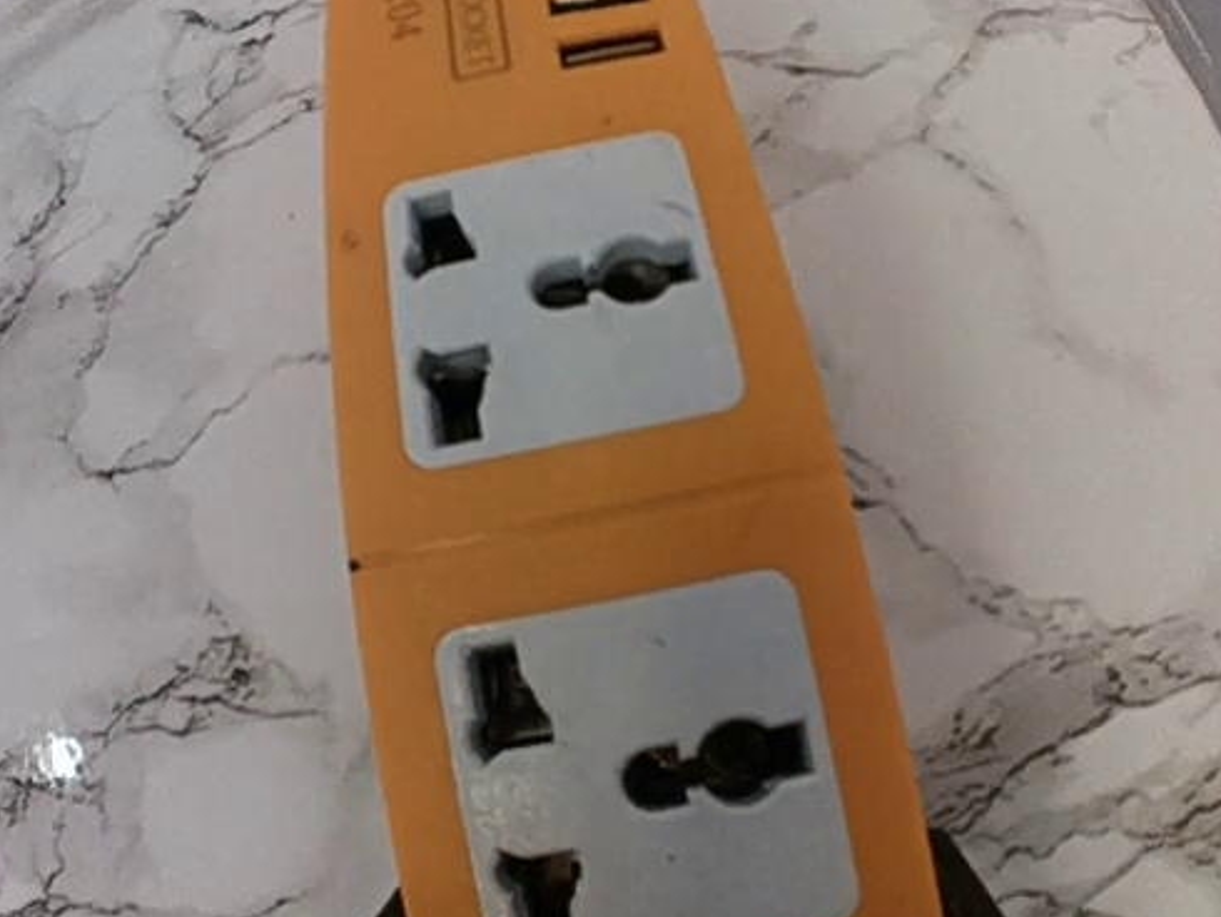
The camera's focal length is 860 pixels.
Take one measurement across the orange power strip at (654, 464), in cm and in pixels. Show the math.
Real size: about 4.8 cm
Edges: (347, 524), (831, 431)
Apparent size = sqrt((831 - 347)^2 + (524 - 431)^2) = 493 px
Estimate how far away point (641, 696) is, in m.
0.075
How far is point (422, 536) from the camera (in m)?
0.080
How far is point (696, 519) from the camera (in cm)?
8.0
